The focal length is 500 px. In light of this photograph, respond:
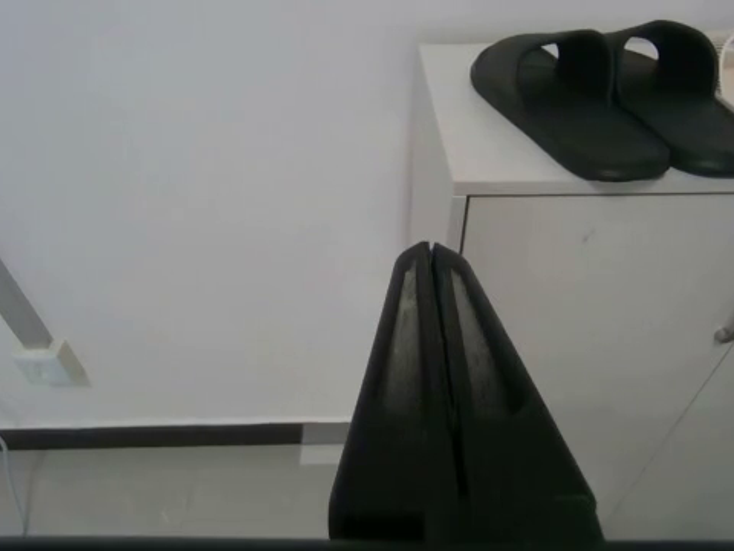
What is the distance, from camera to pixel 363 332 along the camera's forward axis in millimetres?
625

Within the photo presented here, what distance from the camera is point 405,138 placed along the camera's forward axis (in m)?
0.460

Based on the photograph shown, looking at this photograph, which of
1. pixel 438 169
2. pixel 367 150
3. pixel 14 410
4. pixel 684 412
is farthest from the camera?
pixel 14 410

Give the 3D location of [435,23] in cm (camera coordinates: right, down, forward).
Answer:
(5.5, -20.6, 40.7)

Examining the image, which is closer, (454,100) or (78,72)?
(454,100)

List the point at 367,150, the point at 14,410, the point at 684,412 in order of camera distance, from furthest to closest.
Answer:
the point at 14,410, the point at 367,150, the point at 684,412

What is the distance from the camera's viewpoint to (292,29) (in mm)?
406

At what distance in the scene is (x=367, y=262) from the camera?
0.553 meters

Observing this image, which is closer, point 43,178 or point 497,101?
point 497,101

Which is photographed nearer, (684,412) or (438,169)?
(438,169)

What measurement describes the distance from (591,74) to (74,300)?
0.572m

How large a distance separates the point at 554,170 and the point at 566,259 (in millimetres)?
52

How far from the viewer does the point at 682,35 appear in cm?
28.6

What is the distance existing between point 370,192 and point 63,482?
0.638 metres

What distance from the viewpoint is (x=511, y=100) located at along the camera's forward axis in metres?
0.280

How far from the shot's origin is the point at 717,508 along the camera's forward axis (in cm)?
51.1

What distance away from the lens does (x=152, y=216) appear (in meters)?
0.512

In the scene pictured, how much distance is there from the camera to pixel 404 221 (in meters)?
0.518

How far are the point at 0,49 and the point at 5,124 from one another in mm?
67

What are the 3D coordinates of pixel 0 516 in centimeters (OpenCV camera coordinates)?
(-51.3, 33.8, 70.8)

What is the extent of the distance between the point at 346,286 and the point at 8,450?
0.606 m

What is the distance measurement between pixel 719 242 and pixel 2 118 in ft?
1.828

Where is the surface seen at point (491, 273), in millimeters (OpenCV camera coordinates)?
(67, -1, 270)
